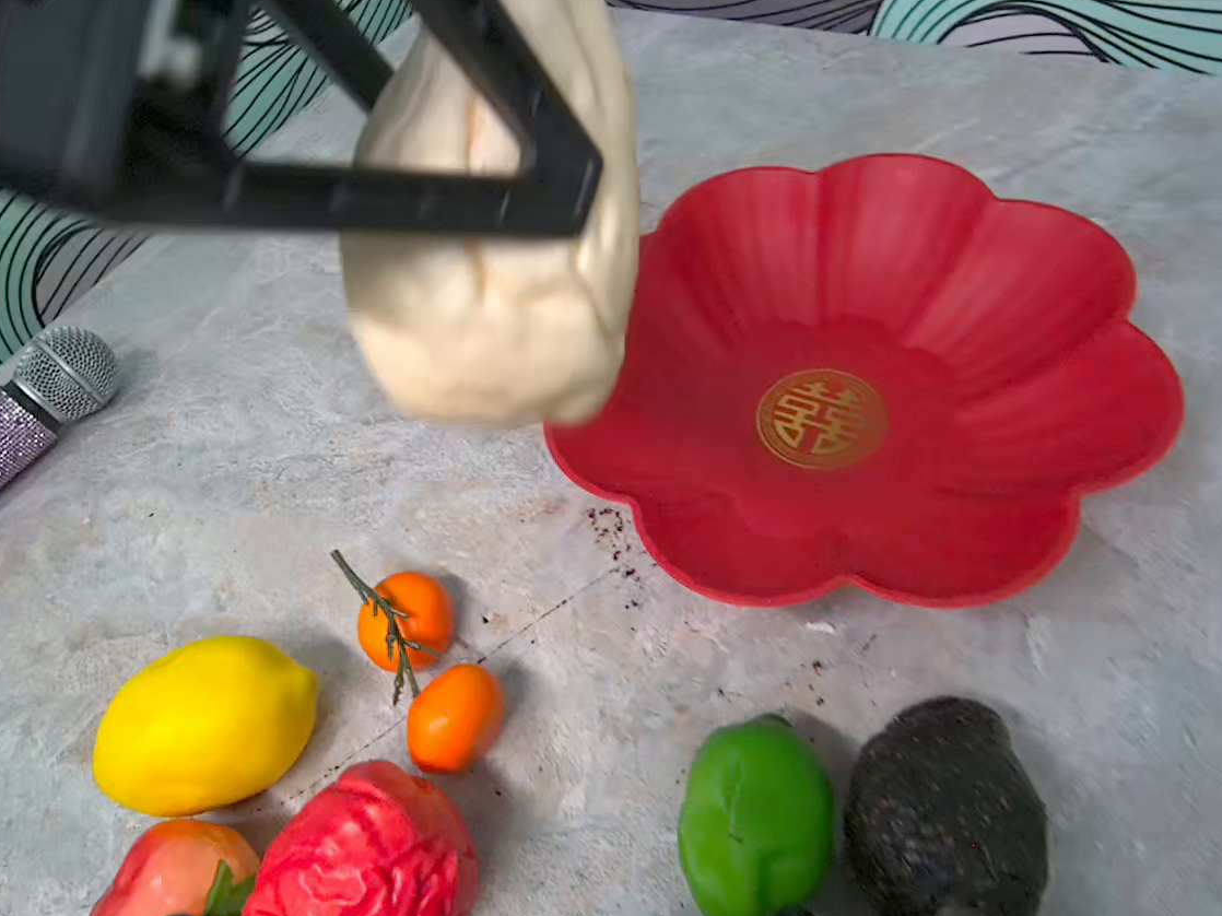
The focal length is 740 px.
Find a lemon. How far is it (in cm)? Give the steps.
Location: (210, 723)
Edges: (186, 646), (224, 805)
Size in pixels = sqrt((224 - 186)^2 + (805 - 646)^2) = 163 px
Real size ≈ 6.0 cm
Distance = focal length * real size / size in pixels = 740 * 6.0 / 163 = 27.2 cm
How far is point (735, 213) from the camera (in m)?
0.393
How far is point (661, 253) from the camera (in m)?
0.384
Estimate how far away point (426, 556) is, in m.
0.367
